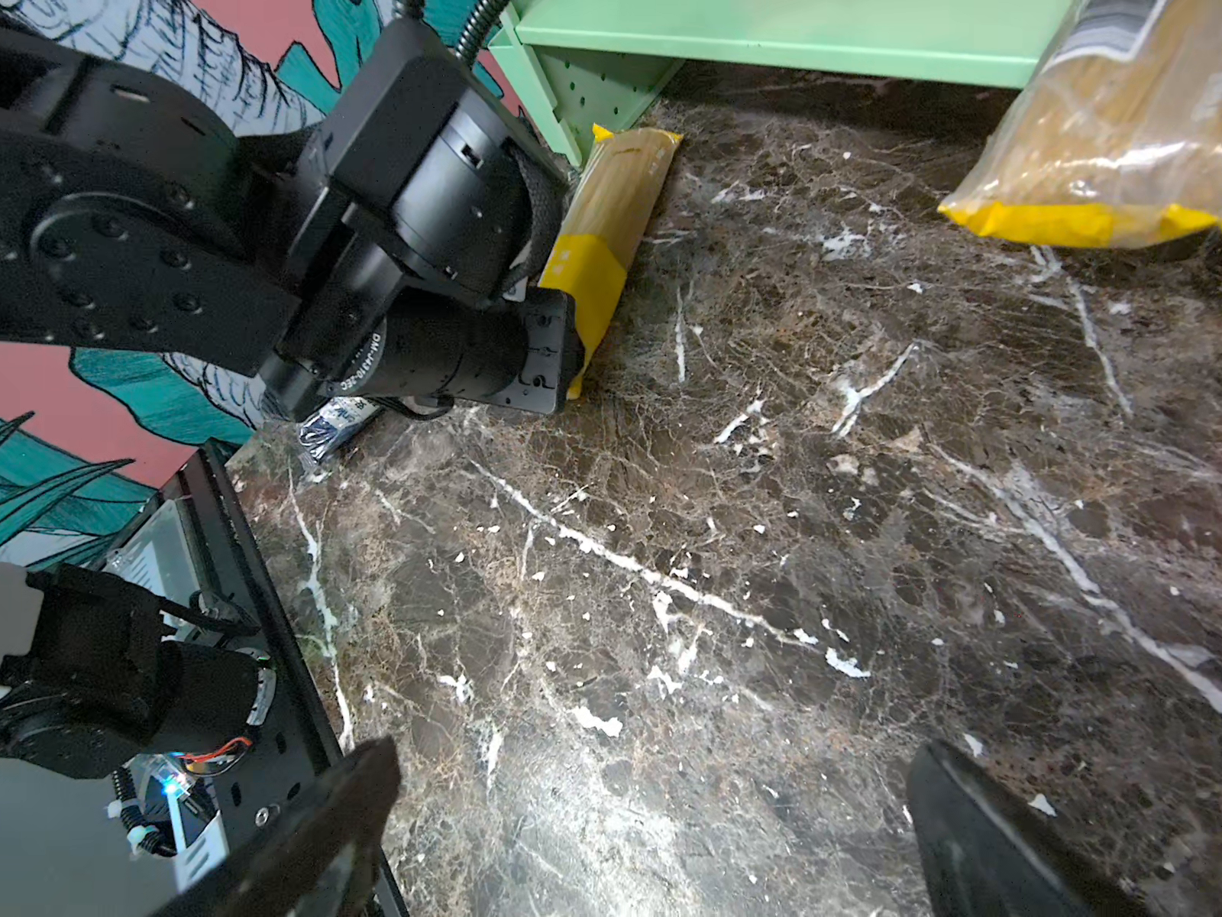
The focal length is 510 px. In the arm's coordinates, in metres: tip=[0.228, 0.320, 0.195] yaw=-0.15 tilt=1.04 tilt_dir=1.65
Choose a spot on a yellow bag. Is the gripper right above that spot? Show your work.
Yellow bag: pixel (1157, 112)
Going straight down, the gripper lands at: (781, 784)
Gap right in the image ≈ 0.139 m
Gap up in the image ≈ 0.139 m
Image right, in the arm's axes = (cos(yaw), sin(yaw)) = (cos(-0.15), sin(-0.15)) = (0.989, -0.149)
Image up, in the arm's axes = (-sin(yaw), cos(yaw)) = (0.149, 0.989)
Move = gap right × image right + gap up × image up = 0.139 × (0.989, -0.149) + 0.139 × (0.149, 0.989) = (0.158, 0.117) m
Goal = tip + move = (0.228, 0.320) + (0.158, 0.117) = (0.386, 0.437) m
Length of the move = √(0.158² + 0.117²) = 0.197 m
Lined up (within 0.02 m)? 0.197 ≥ 0.02, so no
